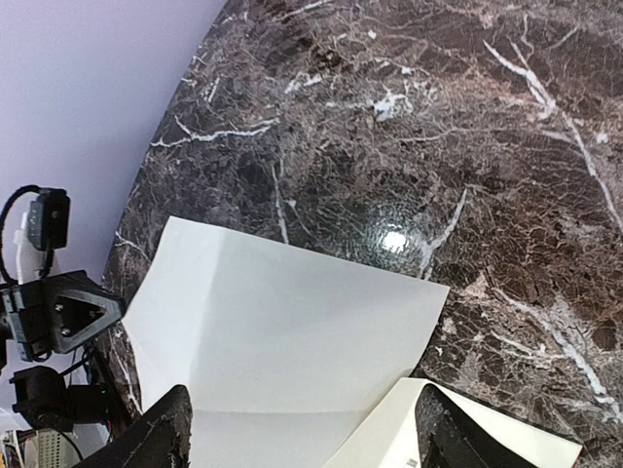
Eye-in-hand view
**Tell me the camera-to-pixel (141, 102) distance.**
Around 490 mm.

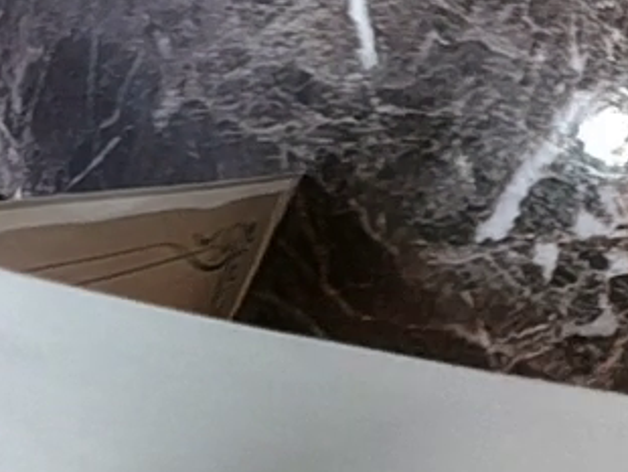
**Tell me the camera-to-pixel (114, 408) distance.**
Around 85 mm.

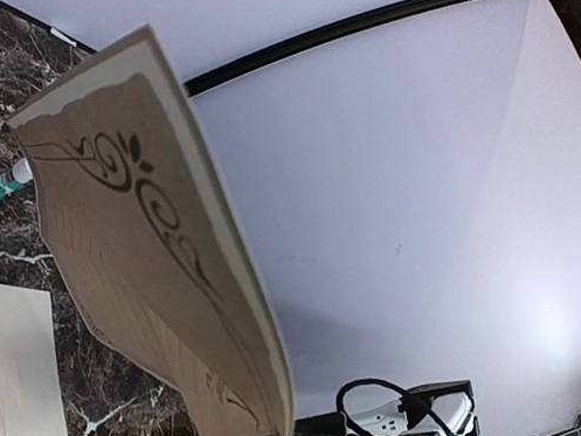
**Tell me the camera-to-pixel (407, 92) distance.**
Around 810 mm.

